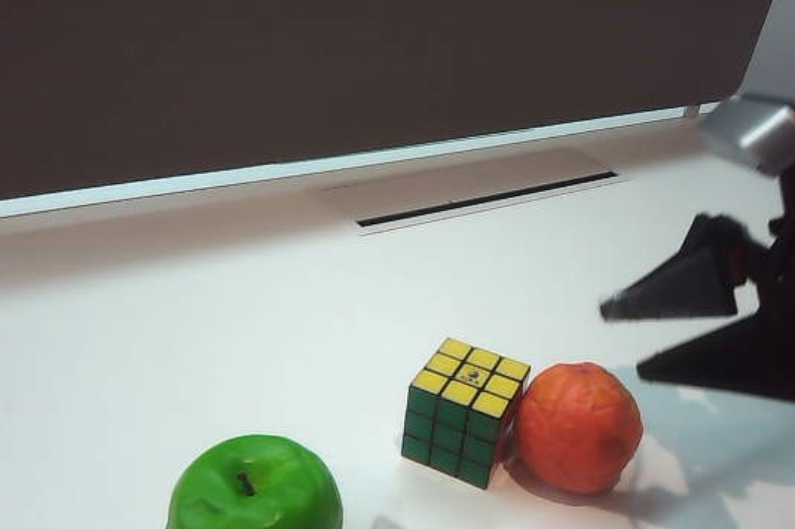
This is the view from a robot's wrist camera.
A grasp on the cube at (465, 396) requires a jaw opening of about 6.1 cm.
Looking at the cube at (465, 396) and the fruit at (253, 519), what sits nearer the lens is the fruit.
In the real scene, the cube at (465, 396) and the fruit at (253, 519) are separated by 14.3 cm, point to point.
